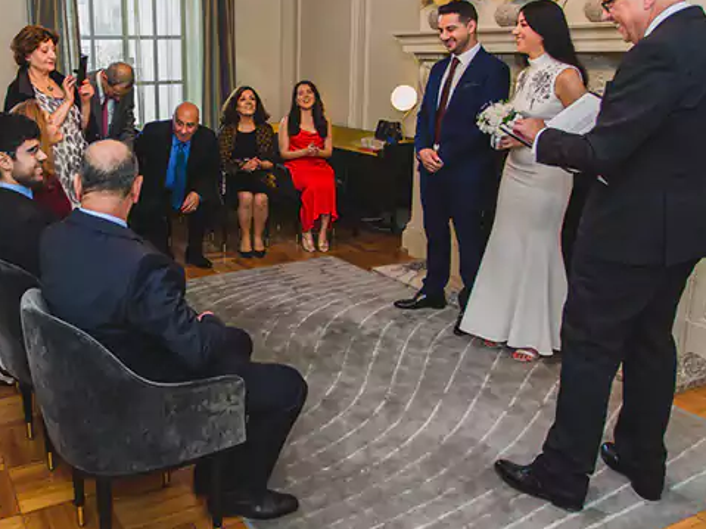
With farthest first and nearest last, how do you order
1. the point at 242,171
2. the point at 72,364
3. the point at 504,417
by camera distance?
the point at 242,171 > the point at 504,417 > the point at 72,364

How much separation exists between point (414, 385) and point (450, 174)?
1.12 metres

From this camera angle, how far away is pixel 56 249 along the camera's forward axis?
5.51ft

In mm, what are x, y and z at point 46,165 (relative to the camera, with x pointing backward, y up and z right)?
(-2493, 388, -1218)

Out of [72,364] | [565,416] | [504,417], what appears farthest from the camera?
[504,417]

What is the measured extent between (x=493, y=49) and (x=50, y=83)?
8.34ft

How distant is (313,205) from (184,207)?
1.01 meters

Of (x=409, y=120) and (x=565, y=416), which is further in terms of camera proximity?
(x=409, y=120)

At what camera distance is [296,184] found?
4.99 meters

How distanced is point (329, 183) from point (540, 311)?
2.11 m

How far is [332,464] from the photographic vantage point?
2.54 metres

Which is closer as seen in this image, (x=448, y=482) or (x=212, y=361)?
(x=212, y=361)

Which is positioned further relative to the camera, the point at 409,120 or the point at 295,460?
the point at 409,120

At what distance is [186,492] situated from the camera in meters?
2.34

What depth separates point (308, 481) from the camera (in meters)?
2.43

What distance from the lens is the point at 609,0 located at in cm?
211

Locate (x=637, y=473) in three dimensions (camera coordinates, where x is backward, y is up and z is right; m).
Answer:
(-2.55, -0.67, 0.90)

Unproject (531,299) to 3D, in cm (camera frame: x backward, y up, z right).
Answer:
(-338, -15, 79)

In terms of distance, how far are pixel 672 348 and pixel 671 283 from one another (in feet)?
0.82

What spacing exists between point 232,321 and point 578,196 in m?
1.86

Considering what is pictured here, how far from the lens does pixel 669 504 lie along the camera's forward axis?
2.54m

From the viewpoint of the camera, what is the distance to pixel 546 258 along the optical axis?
329 cm

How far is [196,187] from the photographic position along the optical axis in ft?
14.6
